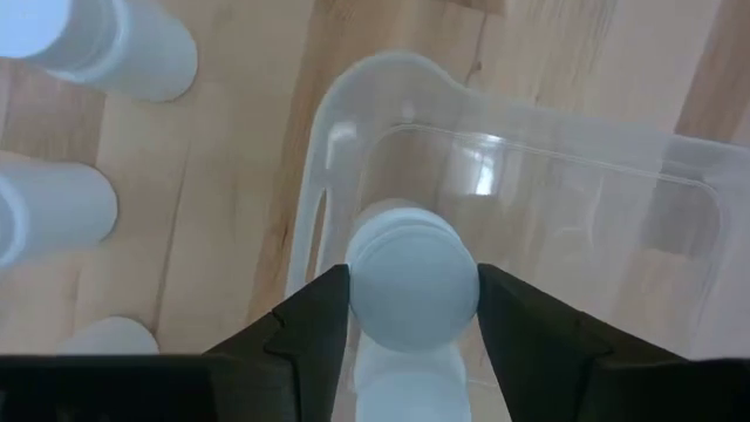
- State the gripper-frame displacement from the fingertips to the white pill bottle at <409, 276>. I need it in inches. Positive means right and up and forward.
= [+0.0, +0.2, -0.2]
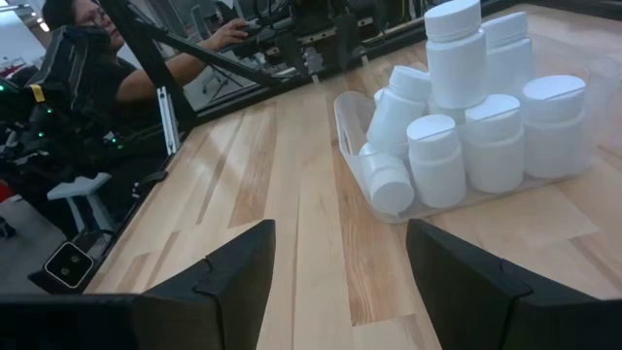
- State the gripper-frame displacement from the fingertips to the bottles at <466, 136>. I need it in inches. Use signs: + is right and up and forward.
= [+4.1, +0.1, +5.3]
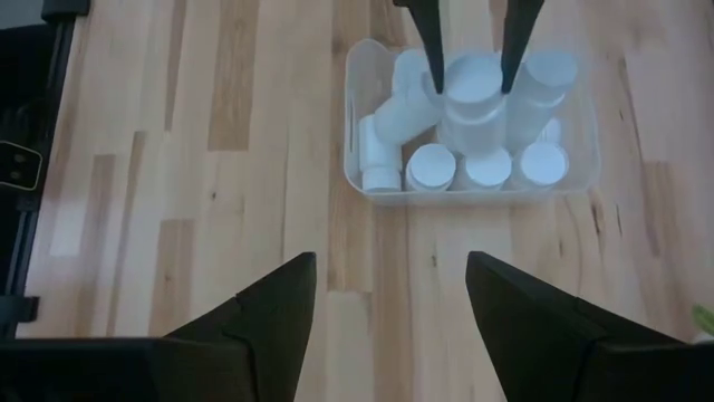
- State the gripper-frame displacement from the fingertips to the held bottle at <474, 82>. I need it in inches. Positive means right and up and forward.
= [+2.4, +1.9, +5.5]
